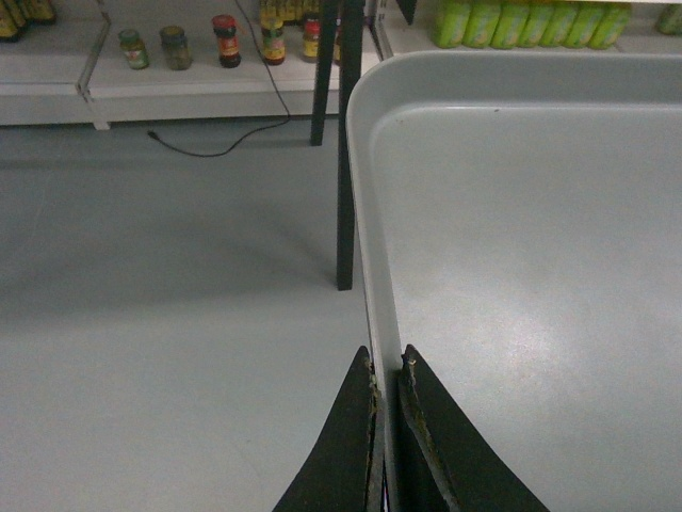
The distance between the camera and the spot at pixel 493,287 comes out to 0.117 metres.
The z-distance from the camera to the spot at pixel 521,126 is 0.153 metres.
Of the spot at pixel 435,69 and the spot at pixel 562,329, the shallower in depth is the spot at pixel 562,329.
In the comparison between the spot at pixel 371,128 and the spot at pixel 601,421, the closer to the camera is the spot at pixel 601,421.
